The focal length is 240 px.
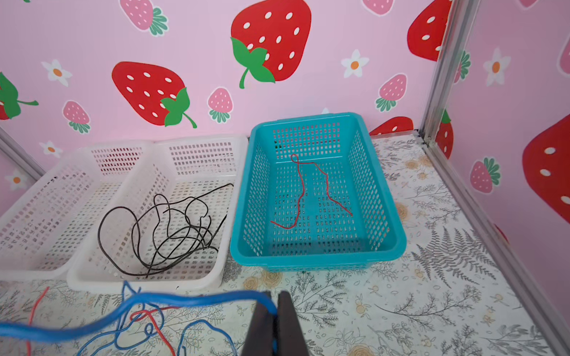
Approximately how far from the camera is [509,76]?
420 millimetres

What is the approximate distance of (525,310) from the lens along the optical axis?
37.6 centimetres

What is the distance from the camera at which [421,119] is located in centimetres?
67.4

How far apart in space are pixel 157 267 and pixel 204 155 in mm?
262

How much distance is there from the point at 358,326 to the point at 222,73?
55.8 centimetres

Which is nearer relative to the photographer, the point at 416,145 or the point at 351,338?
the point at 351,338

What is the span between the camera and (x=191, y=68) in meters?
0.57

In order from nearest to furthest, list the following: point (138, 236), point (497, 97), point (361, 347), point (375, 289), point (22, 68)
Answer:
1. point (361, 347)
2. point (375, 289)
3. point (497, 97)
4. point (138, 236)
5. point (22, 68)

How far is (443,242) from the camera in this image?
1.493 ft

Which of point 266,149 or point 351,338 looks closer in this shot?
point 351,338

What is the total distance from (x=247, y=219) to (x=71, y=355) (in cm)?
36.4

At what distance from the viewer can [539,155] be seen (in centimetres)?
38.8

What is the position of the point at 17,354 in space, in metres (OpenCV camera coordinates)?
(-0.471, 0.290, 0.420)

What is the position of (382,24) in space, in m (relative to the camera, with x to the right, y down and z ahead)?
(0.209, -0.310, 0.518)

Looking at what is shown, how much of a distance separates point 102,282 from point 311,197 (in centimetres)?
40.4

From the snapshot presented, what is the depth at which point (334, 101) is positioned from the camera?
0.63m

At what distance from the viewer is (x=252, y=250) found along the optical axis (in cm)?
42.8

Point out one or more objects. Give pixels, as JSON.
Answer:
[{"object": "blue cable", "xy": [173, 300]}]
